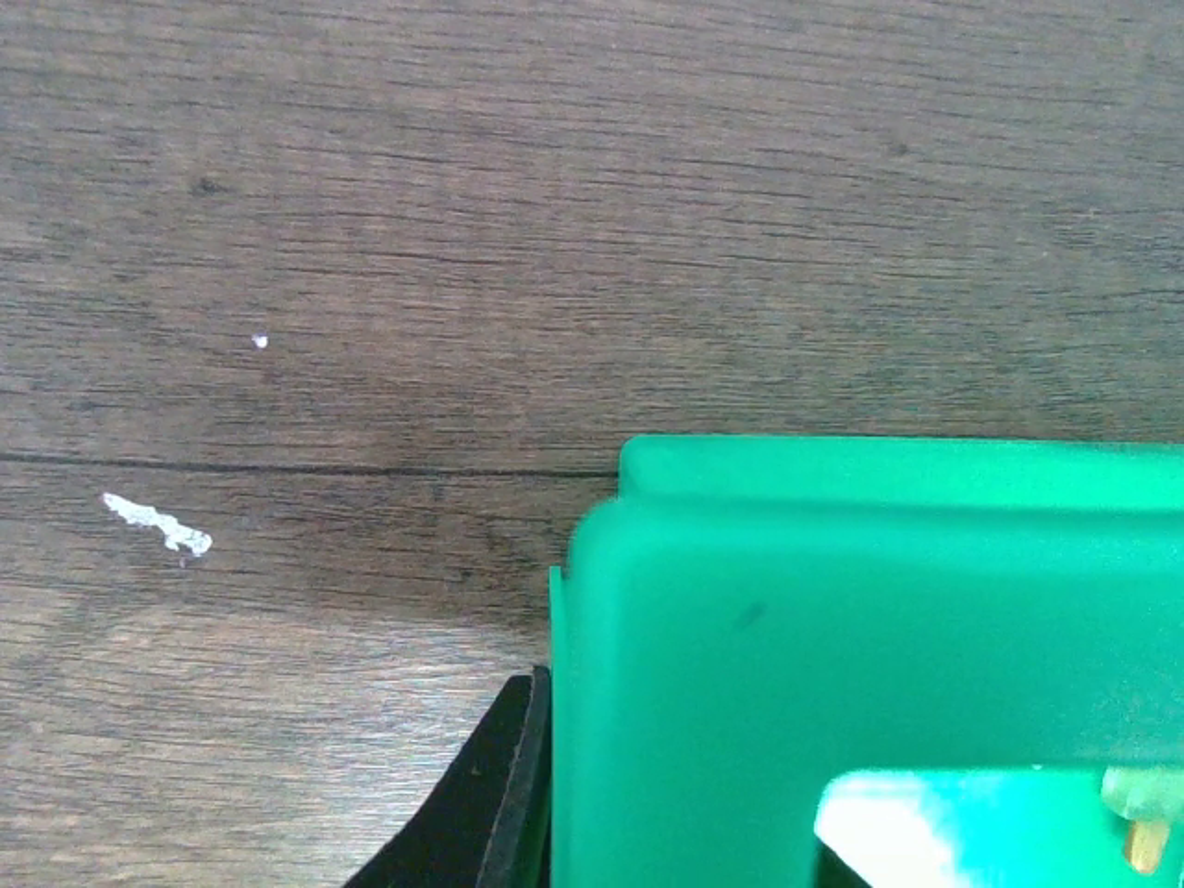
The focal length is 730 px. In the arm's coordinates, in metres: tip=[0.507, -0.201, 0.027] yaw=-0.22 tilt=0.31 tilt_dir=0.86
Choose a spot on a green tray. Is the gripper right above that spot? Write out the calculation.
Green tray: pixel (918, 618)
Where the gripper would land: (588, 661)
Error right in the picture ≈ 0.015 m
Error up in the picture ≈ 0.030 m
Picture right, in the arm's axes = (cos(yaw), sin(yaw)) = (cos(-0.22), sin(-0.22)) = (0.976, -0.218)
Picture up, in the arm's axes = (-sin(yaw), cos(yaw)) = (0.218, 0.976)
Move = error right × picture right + error up × picture up = 0.015 × (0.976, -0.218) + 0.030 × (0.218, 0.976) = (0.021, 0.026) m
Goal = tip + move = (0.507, -0.201) + (0.021, 0.026) = (0.528, -0.175) m
Length of the move = √(0.021² + 0.026²) = 0.033 m
Lined up (within 0.02 m)? 0.033 ≥ 0.02, so no
